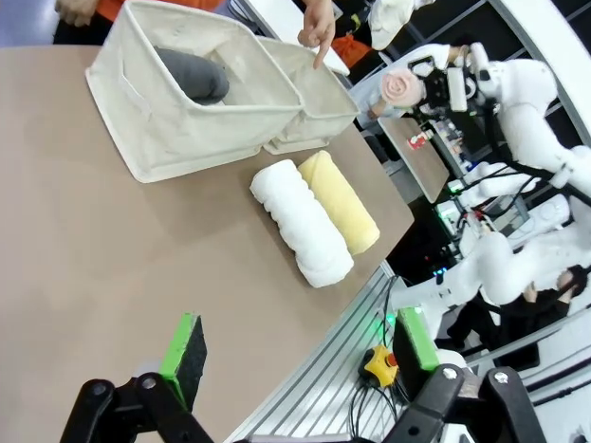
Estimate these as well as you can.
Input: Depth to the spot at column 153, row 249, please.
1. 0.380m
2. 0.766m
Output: 1
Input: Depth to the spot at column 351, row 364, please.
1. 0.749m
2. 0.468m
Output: 1
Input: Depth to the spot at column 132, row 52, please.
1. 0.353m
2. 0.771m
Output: 1
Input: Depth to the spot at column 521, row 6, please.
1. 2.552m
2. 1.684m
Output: 1
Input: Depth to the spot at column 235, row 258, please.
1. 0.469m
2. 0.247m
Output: 1
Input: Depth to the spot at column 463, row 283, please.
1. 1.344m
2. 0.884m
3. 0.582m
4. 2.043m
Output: 2
